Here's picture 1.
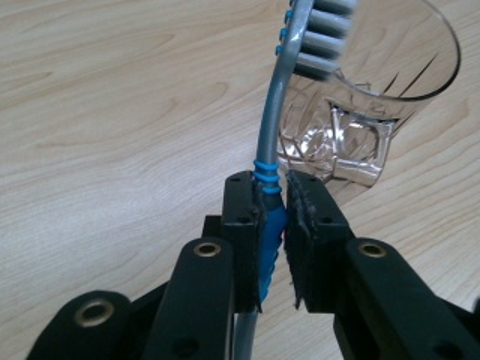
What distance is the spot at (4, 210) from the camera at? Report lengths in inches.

7.7

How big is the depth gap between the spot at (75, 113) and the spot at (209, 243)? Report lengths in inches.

6.1

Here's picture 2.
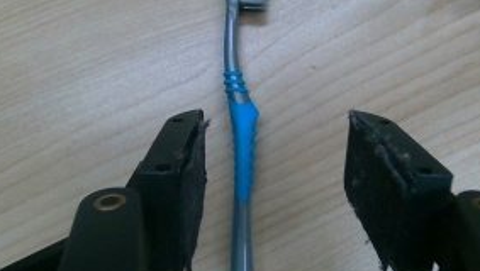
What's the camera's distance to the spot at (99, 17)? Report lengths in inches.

6.4

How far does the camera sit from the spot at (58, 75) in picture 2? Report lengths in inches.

6.3

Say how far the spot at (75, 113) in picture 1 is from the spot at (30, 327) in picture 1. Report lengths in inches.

5.5

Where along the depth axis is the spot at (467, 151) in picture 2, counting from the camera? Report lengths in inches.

5.7

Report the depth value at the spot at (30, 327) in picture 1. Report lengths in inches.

6.8

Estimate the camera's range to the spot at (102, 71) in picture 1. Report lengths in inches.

9.7

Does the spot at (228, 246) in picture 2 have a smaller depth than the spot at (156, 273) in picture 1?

yes

